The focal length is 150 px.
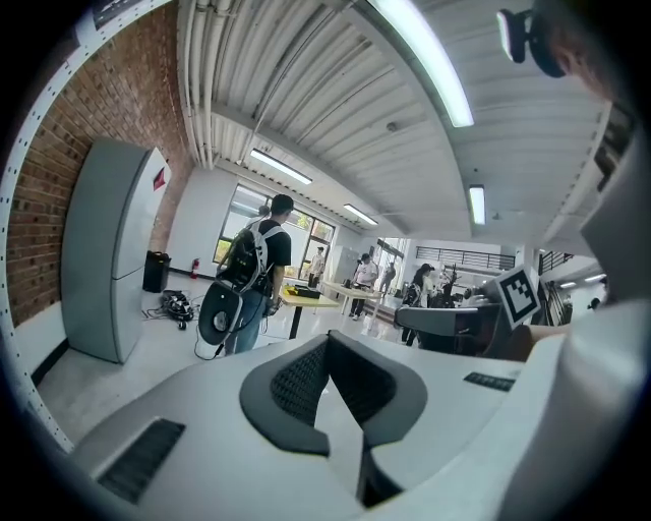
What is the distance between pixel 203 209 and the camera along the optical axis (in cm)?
290.6

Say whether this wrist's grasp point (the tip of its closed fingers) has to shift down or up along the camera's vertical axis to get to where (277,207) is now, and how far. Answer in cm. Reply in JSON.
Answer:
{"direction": "up", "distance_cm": 47.7}

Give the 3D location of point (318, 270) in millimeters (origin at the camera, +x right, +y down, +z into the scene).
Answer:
(-258, 320, 4515)

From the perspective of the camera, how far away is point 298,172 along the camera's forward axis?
8.028 feet

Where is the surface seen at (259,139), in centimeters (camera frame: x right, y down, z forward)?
(-117.9, -208.5, 214.9)

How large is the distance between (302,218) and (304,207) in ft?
1.190

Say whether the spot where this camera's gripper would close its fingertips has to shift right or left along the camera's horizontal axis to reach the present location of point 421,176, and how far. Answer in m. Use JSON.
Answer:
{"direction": "right", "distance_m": 1.530}

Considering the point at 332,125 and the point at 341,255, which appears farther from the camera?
the point at 341,255

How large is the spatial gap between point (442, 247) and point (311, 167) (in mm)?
4048

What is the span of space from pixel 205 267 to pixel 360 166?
396.1 cm

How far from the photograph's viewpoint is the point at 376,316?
417.3cm

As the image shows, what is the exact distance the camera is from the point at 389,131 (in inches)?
59.62

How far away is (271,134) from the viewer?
184.4 cm

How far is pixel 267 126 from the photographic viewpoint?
1.778m

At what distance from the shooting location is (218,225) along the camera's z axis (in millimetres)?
3185

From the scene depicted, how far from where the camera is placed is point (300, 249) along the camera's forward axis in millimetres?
4793

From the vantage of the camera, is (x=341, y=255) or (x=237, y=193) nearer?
(x=237, y=193)

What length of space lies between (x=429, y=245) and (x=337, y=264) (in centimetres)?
292.5

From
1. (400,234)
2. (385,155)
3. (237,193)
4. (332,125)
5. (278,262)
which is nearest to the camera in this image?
(278,262)

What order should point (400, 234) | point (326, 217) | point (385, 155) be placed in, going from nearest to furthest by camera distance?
1. point (385, 155)
2. point (400, 234)
3. point (326, 217)

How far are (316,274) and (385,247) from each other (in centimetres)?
224.2

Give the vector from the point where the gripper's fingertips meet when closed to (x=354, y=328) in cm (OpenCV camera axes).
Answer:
(53.5, 134.0, 281.7)

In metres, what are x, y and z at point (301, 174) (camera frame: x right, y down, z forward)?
(-0.459, -1.502, 2.490)

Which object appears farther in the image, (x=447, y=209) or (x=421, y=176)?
(x=447, y=209)

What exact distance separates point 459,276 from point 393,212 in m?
2.491

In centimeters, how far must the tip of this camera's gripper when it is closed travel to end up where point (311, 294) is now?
147.1

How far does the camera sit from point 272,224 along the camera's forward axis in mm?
1160
